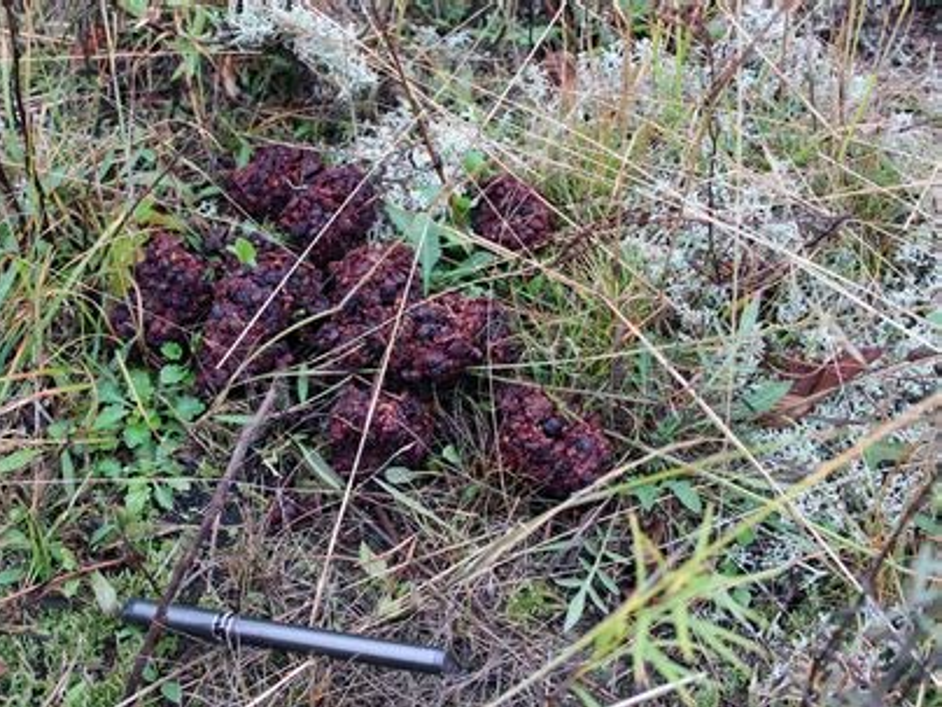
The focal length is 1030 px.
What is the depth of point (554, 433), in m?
0.47
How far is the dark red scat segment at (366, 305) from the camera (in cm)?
50.4
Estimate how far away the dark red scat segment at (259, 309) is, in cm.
50.2
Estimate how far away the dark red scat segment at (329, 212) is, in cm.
53.3
